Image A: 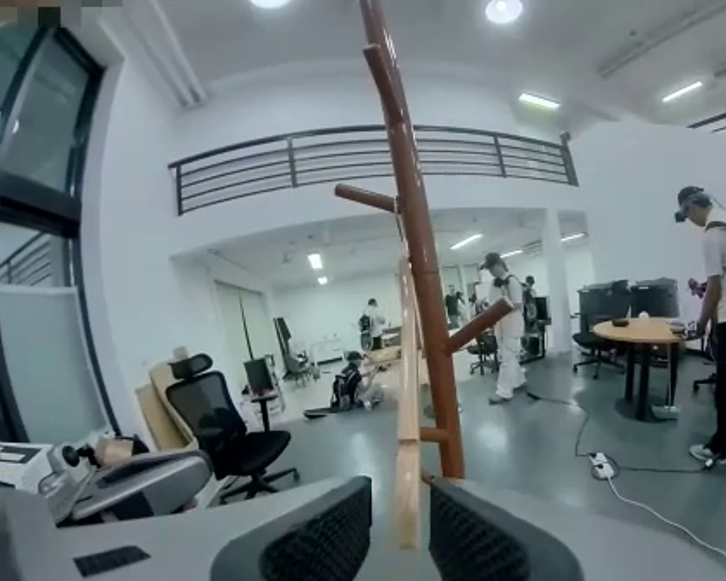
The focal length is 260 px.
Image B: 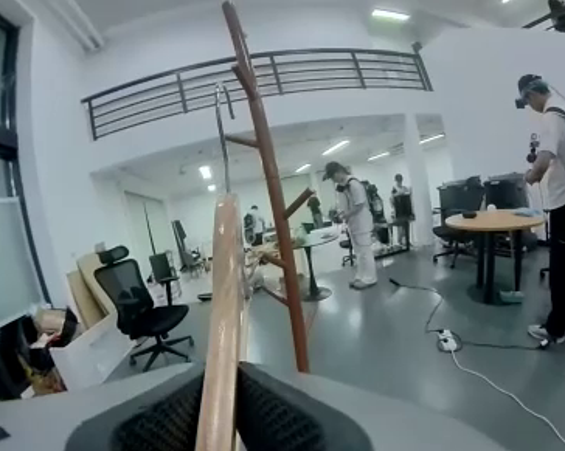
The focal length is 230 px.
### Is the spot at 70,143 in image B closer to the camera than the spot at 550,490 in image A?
Nope.

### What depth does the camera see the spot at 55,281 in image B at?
1.80 meters.

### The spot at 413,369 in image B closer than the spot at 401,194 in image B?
Yep.

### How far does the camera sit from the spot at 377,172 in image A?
3.66 meters.

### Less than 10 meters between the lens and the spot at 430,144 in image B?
Yep.

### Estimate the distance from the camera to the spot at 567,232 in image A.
5.02 meters.

